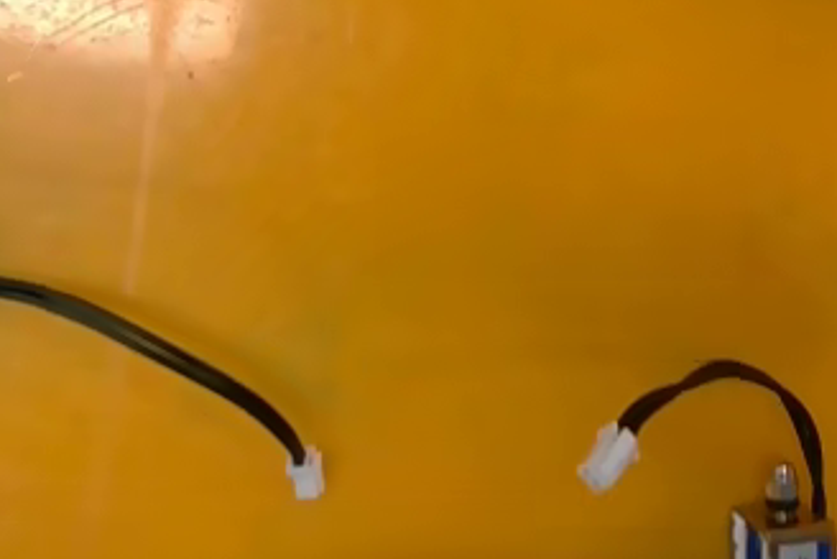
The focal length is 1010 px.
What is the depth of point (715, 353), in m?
0.186
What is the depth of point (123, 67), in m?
0.168
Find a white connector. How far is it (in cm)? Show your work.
Pixel: (611, 453)
Edge pixels: (592, 490), (626, 430)
Apparent span = sqrt((626 - 592)^2 + (490 - 430)^2) = 69 px
True span ≈ 1.3 cm
Distance = focal length * true span / apparent span = 1010 * 1.3 / 69 = 19.0 cm
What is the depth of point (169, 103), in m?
0.169
